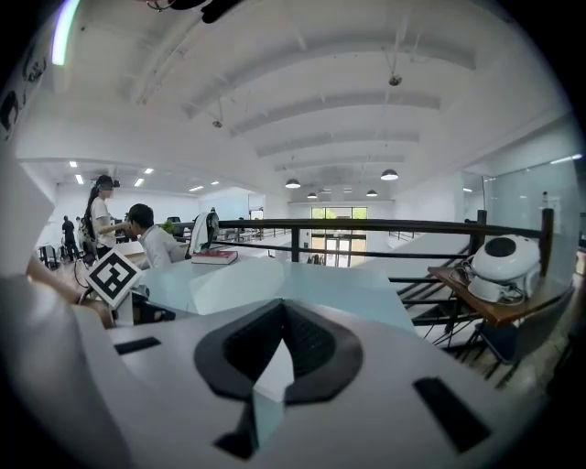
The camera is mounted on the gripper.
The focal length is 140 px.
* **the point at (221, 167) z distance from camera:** 3.98 m
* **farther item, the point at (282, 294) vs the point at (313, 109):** the point at (313, 109)
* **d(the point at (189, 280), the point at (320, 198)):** 7.03 m
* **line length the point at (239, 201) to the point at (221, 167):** 2.15 m
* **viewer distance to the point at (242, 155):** 4.55 m
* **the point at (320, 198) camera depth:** 6.94 m
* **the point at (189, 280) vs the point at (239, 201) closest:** the point at (189, 280)
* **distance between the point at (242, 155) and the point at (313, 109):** 2.94 m
